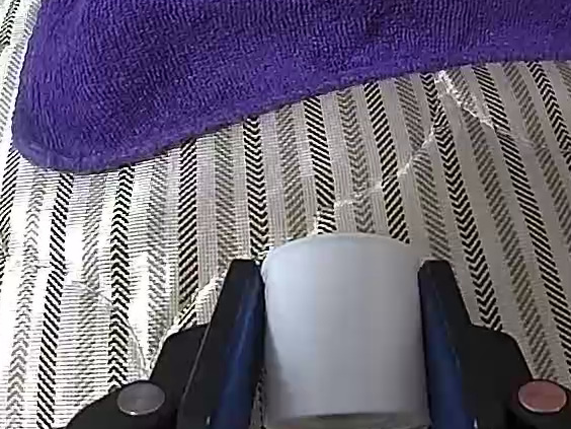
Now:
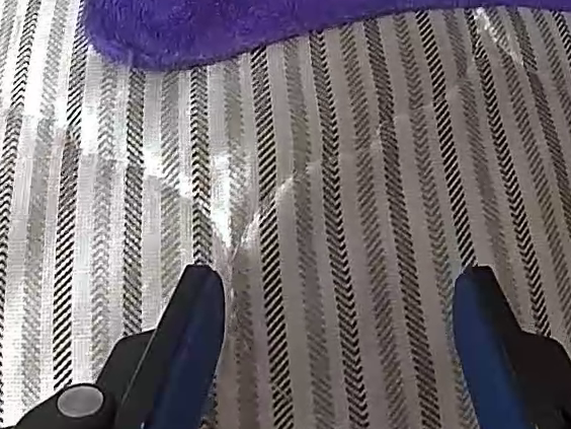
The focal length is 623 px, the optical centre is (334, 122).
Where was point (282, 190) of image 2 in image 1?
[205, 291]
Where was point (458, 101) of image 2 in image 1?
[411, 177]
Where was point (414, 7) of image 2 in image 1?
[361, 79]
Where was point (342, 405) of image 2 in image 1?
out of view
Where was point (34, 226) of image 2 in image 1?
out of view
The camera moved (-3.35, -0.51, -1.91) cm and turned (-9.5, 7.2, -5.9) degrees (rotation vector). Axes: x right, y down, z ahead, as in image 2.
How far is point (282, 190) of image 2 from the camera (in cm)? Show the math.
Match in image 1: (205, 291)
Lens distortion: too large to triangulate
Estimated depth ≈ 14.4 cm
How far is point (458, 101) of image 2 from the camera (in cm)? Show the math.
Match in image 1: (411, 177)
Lens distortion: small
With the camera's turn undone = (411, 177) rotated by (9.5, -7.2, 5.9) degrees = (332, 77)
Parallax in x = 332 − 458 = -126 px
Pixels from centre = 332 − 334 = -2 px
Depth = (focal length × move right − pixels from centre × move ahead) ÷ parallax = (623 × (-3.35) − (-2) × (-1.91)) ÷ (-126) = (-2087.05 − 3.82) ÷ (-126) = -2090.87 ÷ (-126) = 16.6 cm
